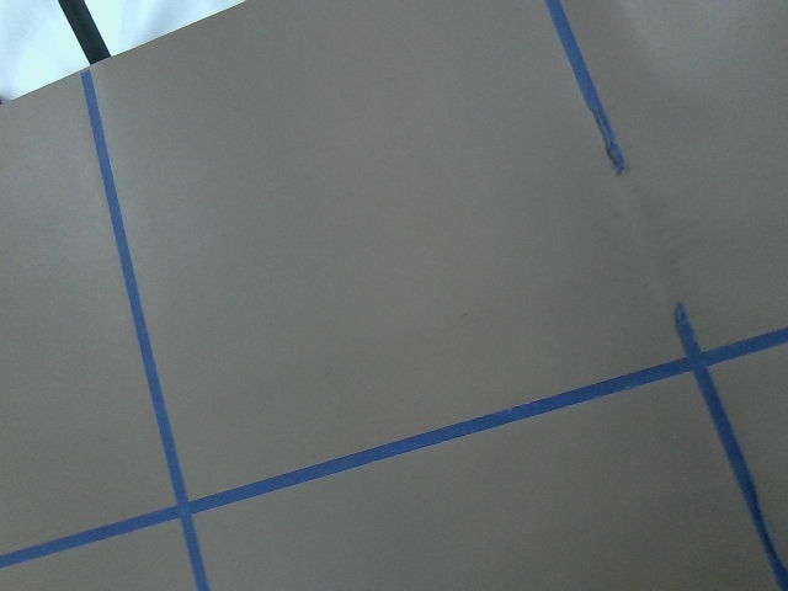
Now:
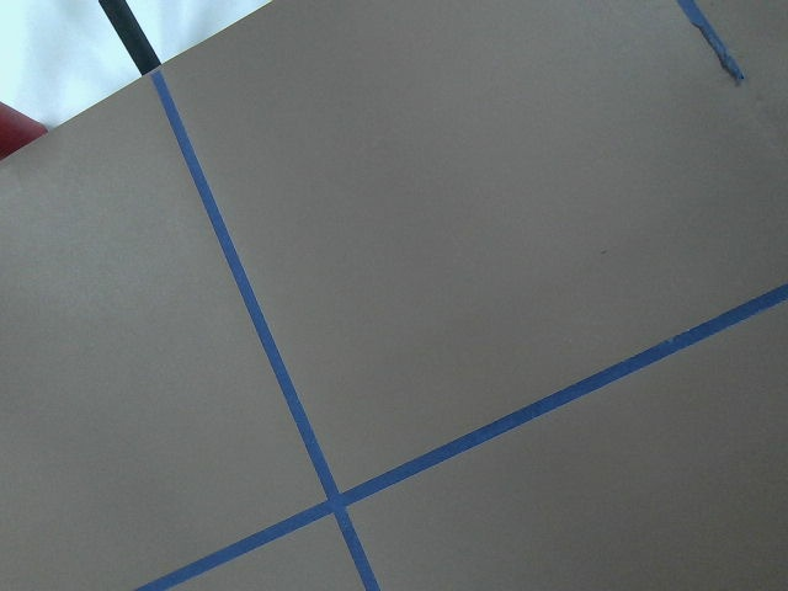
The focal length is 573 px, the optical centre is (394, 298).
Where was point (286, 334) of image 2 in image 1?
[164, 344]
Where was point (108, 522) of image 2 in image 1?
out of view
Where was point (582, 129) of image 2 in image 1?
[467, 194]
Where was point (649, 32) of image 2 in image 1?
[546, 108]
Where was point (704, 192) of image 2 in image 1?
[567, 274]
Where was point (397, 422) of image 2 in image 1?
[250, 445]
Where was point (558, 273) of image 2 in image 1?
[419, 329]
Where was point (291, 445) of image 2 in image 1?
[152, 449]
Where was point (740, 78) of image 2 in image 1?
[622, 168]
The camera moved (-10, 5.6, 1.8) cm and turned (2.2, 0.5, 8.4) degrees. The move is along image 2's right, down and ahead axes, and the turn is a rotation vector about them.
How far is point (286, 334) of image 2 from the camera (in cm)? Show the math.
Same point in image 1: (164, 344)
Lens distortion: small
Corrected for the turn = (164, 344) rotated by (-2.2, -0.5, -8.4) degrees = (168, 400)
Parallax in x = 168 − 286 = -118 px
Pixels from centre = 168 − 394 = -226 px
Depth = (focal length × move right − pixels from centre × move ahead) / parallax = (573 × (-10) − (-226) × 1.8) / (-118) = (-5730 − (-406.8)) / (-118) = -5323.2 / (-118) = 45.1 cm
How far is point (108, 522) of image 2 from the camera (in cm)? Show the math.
Same point in image 1: out of view, so can't triangulate
Estimated depth ≈ 45.9 cm
